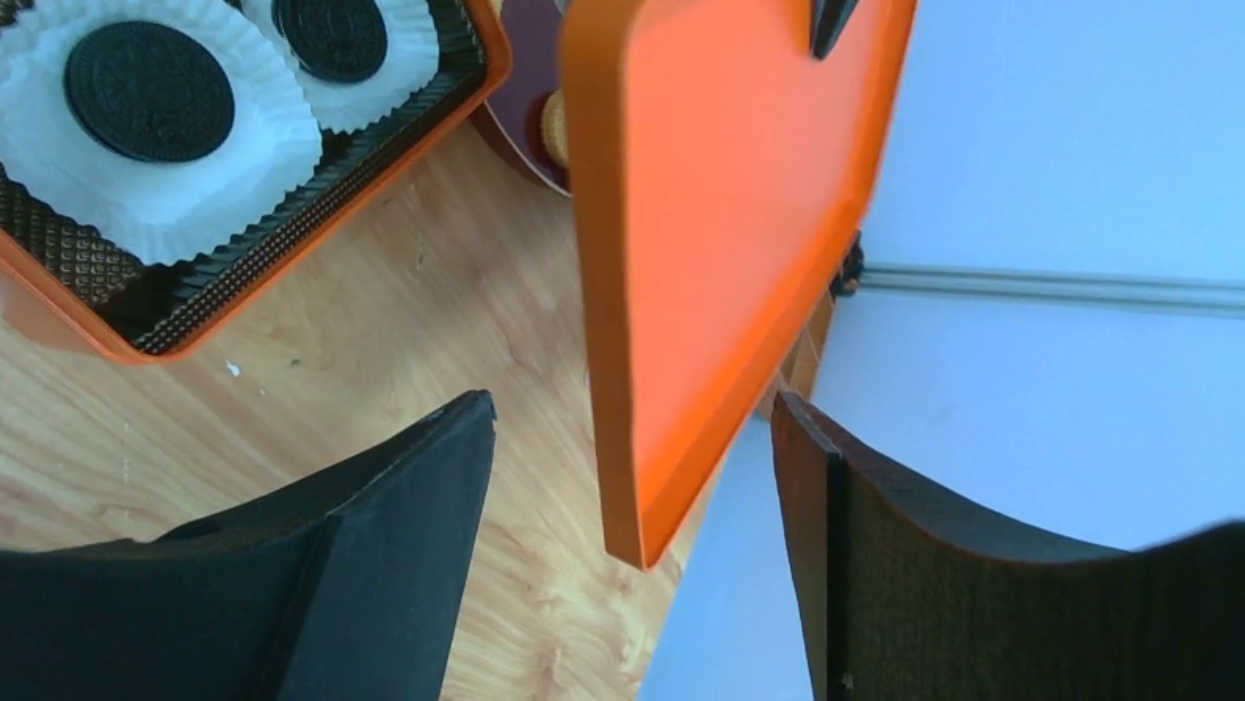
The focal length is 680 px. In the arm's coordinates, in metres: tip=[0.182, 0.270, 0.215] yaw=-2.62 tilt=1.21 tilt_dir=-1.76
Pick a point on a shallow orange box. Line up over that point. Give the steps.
Shallow orange box: at (490, 46)
Spot straight below the gripper: (178, 349)
Error right in the picture ~ 0.108 m
Error up in the picture ~ 0.130 m
Picture right, in the arm's axes = (cos(yaw), sin(yaw)) = (cos(-2.62), sin(-2.62)) = (-0.867, -0.498)
Picture up, in the arm's axes = (-sin(yaw), cos(yaw)) = (0.498, -0.867)
Move = error right * picture right + error up * picture up = 0.108 * (-0.867, -0.498) + 0.130 * (0.498, -0.867) = (-0.029, -0.166) m
Target = tip + move = (0.182, 0.270) + (-0.029, -0.166) = (0.153, 0.104) m
Distance to move = sqrt((-0.029)**2 + (-0.166)**2) = 0.169 m
Lined up already (within 0.02 m)? 0.169 >= 0.02, so no
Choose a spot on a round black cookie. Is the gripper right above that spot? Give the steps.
Round black cookie: at (148, 93)
Spot straight below the gripper: (178, 349)
Error right in the picture ~ -0.013 m
Error up in the picture ~ 0.087 m
Picture right, in the arm's axes = (cos(yaw), sin(yaw)) = (cos(-2.62), sin(-2.62)) = (-0.867, -0.498)
Picture up, in the arm's axes = (-sin(yaw), cos(yaw)) = (0.498, -0.867)
Move = error right * picture right + error up * picture up = -0.013 * (-0.867, -0.498) + 0.087 * (0.498, -0.867) = (0.055, -0.069) m
Target = tip + move = (0.182, 0.270) + (0.055, -0.069) = (0.237, 0.201) m
Distance to move = sqrt(0.055**2 + (-0.069)**2) = 0.088 m
Lined up (within 0.02 m)? 0.088 >= 0.02, so no
